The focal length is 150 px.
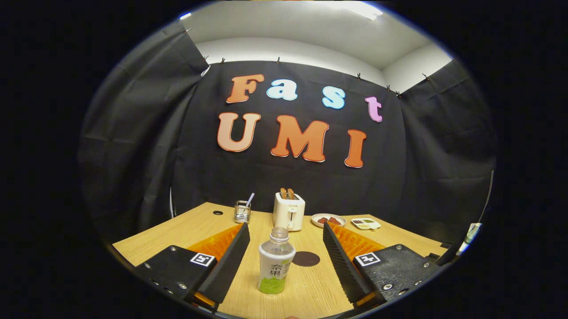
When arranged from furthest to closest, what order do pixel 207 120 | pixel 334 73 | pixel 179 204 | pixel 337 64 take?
pixel 337 64
pixel 334 73
pixel 207 120
pixel 179 204

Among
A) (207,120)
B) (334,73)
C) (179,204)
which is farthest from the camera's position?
(334,73)

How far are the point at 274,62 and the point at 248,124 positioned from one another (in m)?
0.776

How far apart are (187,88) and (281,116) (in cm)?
77.7

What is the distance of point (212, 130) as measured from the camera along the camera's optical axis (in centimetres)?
85.2

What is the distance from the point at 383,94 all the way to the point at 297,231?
155.1 cm

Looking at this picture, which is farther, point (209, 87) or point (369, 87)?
point (369, 87)

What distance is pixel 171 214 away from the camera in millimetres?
653

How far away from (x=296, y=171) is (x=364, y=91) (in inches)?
41.02

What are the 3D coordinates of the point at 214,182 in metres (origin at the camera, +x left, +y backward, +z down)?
(0.462, -0.829, 0.123)

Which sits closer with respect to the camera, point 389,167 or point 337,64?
point 389,167

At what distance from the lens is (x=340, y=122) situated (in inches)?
36.69

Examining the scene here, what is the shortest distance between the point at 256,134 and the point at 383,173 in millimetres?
975

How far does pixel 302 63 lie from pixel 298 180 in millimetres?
1295

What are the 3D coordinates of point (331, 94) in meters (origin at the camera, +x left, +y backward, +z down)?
(-0.336, -0.960, -0.629)

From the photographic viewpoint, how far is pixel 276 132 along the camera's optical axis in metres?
0.875

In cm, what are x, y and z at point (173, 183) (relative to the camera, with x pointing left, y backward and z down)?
(73.6, -71.7, 13.3)

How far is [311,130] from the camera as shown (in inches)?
35.17

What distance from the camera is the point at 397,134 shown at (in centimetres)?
99.7

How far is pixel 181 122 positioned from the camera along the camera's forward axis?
76.0 centimetres

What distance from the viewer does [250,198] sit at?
642 millimetres

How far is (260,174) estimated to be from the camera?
2.774ft

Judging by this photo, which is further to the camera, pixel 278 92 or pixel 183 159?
pixel 278 92
